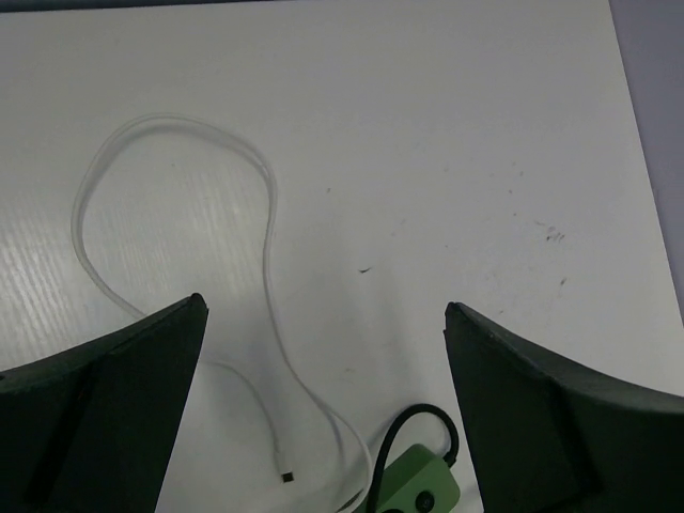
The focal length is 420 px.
> camera to the spot at pixel (648,228) longer than camera to the spot at pixel (448,148)? (Y/N)
Y
> camera to the spot at pixel (104,100) longer than camera to the spot at pixel (523,227)? (Y/N)
N
> camera to the spot at pixel (156,486) longer than camera to the spot at pixel (610,80)? (Y/N)
N
